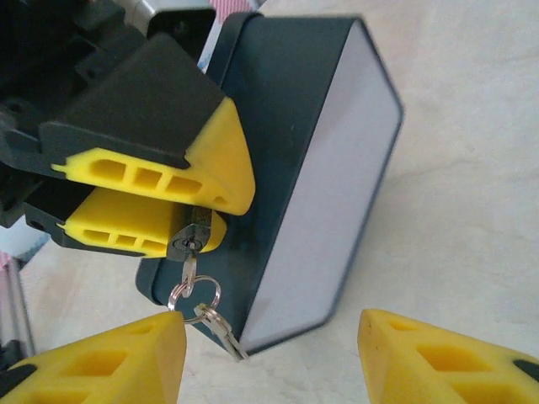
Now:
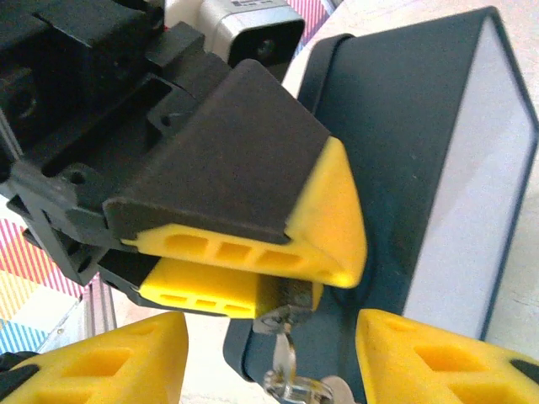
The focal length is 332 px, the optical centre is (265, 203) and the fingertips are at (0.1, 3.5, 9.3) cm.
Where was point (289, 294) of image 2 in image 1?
[192, 216]
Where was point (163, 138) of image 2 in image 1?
[89, 86]
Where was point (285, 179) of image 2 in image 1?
[187, 122]
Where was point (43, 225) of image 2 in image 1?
out of view
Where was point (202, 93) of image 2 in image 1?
[122, 56]
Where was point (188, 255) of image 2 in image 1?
[109, 182]
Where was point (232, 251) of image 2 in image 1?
[146, 179]
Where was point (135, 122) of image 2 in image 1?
[62, 73]
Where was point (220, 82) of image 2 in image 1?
[137, 49]
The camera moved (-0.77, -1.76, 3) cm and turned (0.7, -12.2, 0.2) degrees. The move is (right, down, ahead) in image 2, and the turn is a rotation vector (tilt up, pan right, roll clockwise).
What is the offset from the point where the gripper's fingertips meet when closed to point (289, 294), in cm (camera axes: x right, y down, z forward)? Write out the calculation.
Same point in image 1: (192, 216)
Lens distortion: small
Corrected for the turn = (192, 216) rotated by (-0.7, 12.2, -0.2) degrees = (264, 220)
Parallax in y = 220 - 294 = -74 px
Pixels from centre = 220 - 203 = 17 px
Depth = (focal length * move down - pixels from centre * move ahead) / parallax = (332 * (-1.76) - 17 * 3) / (-74) = (-584.32 - 51) / (-74) = -635.32 / (-74) = 8.6 cm
Right of the camera = (x - centre x) * depth / focal length = (289 - 265) * 8.6 / 332 = 0.6 cm
Down from the camera = (y - centre y) * depth / focal length = (294 - 203) * 8.6 / 332 = 2.4 cm
Offset = (right, down, depth) - fingertips = (0.6, 2.4, 8.6) - (0.1, 3.5, 9.3) = (0.5, -1.1, -0.7) cm
If I closed now, would that point be between the fingertips? maybe
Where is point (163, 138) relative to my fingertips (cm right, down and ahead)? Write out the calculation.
Same point in image 1: (89, 86)
Lens distortion: small
Corrected for the turn = (89, 86) rotated by (-0.7, 12.2, -0.2) degrees = (172, 100)
Parallax in y = 100 - 138 = -38 px
Pixels from centre = 100 - 203 = -103 px
Depth = (focal length * move down - pixels from centre * move ahead) / parallax = (332 * (-1.76) - (-103) * 3) / (-38) = (-584.32 - (-309)) / (-38) = -275.32 / (-38) = 7.2 cm
Right of the camera = (x - centre x) * depth / focal length = (163 - 265) * 7.2 / 332 = -2.2 cm
Down from the camera = (y - centre y) * depth / focal length = (138 - 203) * 7.2 / 332 = -1.4 cm
Offset = (right, down, depth) - fingertips = (-2.2, -1.4, 7.2) - (0.1, 3.5, 9.3) = (-2.3, -4.9, -2.1) cm
If I closed now, would that point be between the fingertips? no
